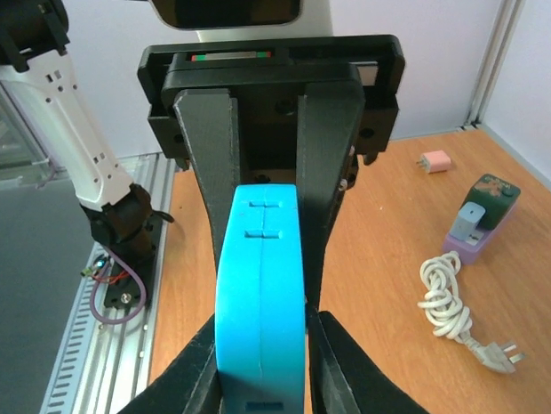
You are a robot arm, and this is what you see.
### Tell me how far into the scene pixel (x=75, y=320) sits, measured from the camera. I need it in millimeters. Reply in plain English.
About 510 mm from the camera.

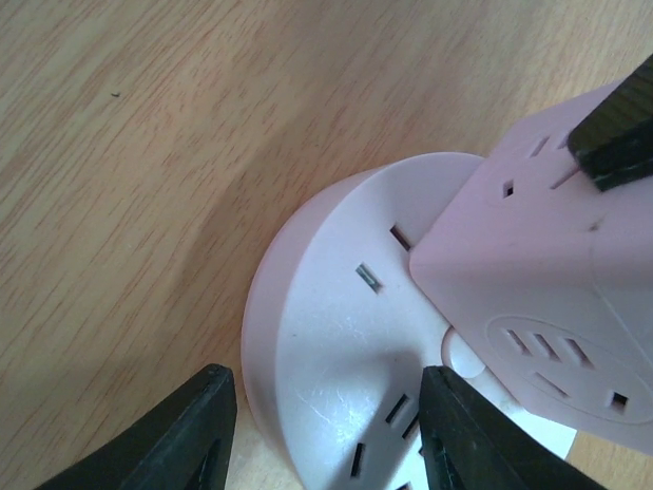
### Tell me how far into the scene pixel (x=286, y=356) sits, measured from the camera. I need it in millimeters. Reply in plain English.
About 84 mm from the camera.

